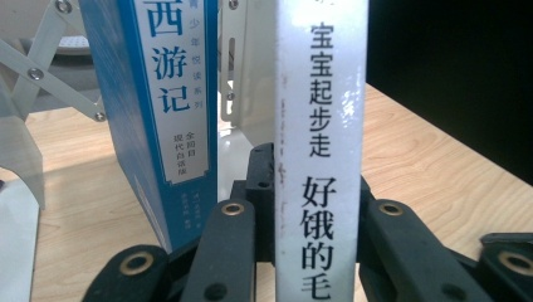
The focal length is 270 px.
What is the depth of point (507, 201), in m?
0.313
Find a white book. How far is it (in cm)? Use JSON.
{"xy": [321, 28], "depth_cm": 5.8}
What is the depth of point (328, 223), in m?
0.067
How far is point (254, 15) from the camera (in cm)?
25.2
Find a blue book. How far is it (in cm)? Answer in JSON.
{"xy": [152, 37], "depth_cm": 8.1}
